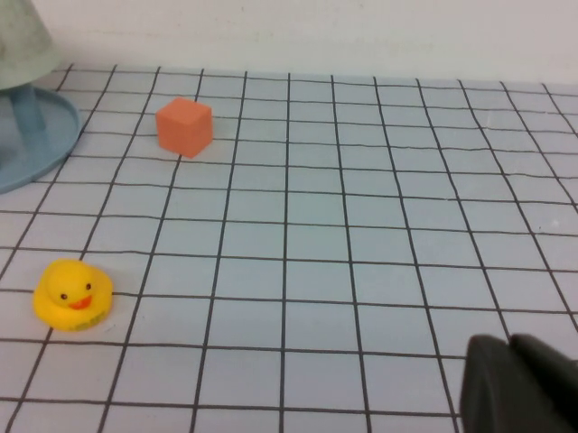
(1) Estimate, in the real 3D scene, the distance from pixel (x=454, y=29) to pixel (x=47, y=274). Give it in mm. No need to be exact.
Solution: 484
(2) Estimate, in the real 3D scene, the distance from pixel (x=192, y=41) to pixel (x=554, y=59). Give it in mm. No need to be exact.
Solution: 404
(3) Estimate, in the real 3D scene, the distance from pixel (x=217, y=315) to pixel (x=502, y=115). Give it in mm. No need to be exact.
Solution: 391
